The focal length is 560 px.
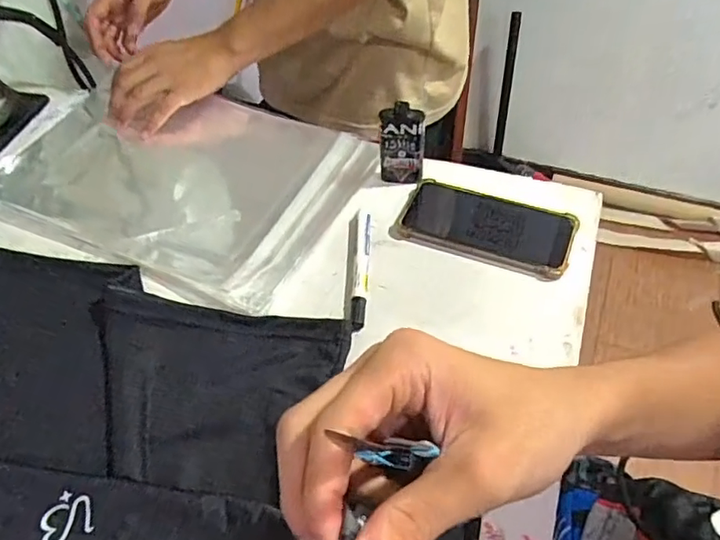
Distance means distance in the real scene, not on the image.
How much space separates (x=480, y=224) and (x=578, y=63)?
122.4cm

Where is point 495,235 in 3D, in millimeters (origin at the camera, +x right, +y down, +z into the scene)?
(130, -34, 541)

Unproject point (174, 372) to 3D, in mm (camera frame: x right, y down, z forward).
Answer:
(-156, 86, 473)

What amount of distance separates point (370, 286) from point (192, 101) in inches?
13.42

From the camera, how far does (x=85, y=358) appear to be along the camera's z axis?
0.47m

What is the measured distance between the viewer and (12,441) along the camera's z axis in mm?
436

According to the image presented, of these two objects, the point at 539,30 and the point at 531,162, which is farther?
the point at 531,162

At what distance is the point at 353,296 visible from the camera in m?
0.50

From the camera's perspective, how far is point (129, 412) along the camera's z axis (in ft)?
1.47

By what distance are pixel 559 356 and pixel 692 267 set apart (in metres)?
1.38

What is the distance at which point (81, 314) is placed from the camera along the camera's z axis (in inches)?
19.78

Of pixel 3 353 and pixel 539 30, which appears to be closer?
pixel 3 353

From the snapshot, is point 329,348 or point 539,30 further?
point 539,30

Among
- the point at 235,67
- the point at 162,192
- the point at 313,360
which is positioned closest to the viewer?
the point at 313,360

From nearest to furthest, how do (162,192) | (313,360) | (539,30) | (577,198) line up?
(313,360) < (577,198) < (162,192) < (539,30)

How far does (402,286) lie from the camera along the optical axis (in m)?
0.52

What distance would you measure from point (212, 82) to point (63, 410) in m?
0.42

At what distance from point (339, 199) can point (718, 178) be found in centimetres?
148.9

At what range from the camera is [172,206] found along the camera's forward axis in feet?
3.59

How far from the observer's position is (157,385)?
18.29 inches

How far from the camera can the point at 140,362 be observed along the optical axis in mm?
476

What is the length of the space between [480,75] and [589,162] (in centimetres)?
45.4

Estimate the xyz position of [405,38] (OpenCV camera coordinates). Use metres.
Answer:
(0.063, -0.319, 0.770)
